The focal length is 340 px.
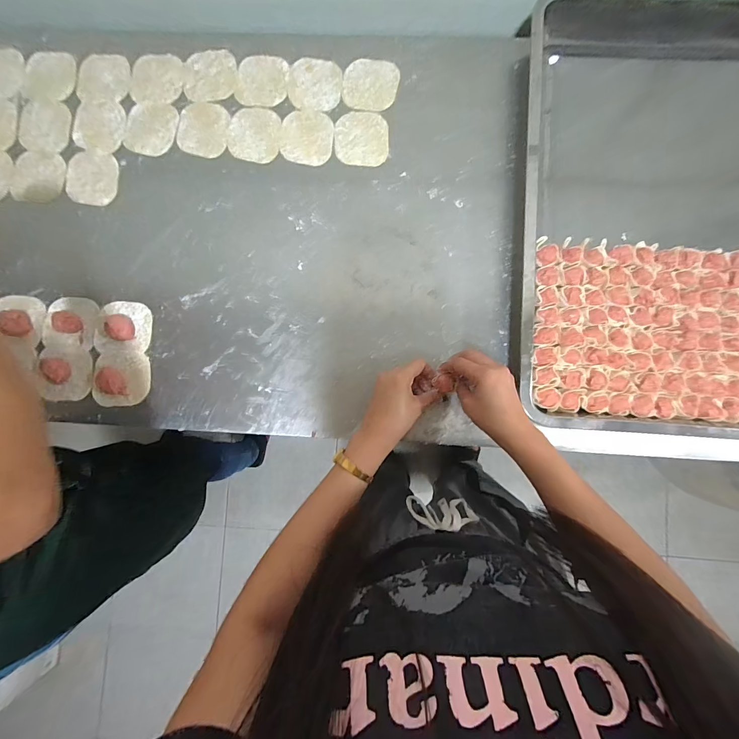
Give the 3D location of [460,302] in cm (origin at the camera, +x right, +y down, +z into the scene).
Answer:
(13.0, -9.6, 48.6)

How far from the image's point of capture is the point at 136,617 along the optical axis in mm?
1212

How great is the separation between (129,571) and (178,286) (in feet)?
1.584

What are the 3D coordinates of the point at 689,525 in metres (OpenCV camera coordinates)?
(1.254, 0.610, 1.327)

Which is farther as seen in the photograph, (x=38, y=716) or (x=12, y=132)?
(x=38, y=716)

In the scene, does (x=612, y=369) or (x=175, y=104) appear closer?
(x=612, y=369)

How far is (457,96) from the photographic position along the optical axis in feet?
1.659

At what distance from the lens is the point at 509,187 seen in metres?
0.491

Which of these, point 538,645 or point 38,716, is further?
point 38,716

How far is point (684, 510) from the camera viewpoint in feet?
4.320

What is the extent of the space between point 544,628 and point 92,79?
83.4cm

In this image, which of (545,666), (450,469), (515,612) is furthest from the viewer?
(450,469)

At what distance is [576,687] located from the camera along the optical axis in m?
0.151

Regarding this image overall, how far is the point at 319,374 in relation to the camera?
0.482m

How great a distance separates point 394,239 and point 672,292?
371 mm

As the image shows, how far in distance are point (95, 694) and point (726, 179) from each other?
7.124 feet

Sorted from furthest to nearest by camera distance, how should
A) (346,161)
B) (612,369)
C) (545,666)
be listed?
(346,161)
(612,369)
(545,666)

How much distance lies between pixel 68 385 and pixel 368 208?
0.494 m

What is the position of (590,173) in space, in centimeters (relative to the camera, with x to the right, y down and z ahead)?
(41.9, -37.3, 64.4)

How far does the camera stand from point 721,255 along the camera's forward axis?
0.443m

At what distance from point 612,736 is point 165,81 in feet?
2.631

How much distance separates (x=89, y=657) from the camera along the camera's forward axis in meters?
1.182

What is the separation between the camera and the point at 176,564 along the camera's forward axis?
1.231m
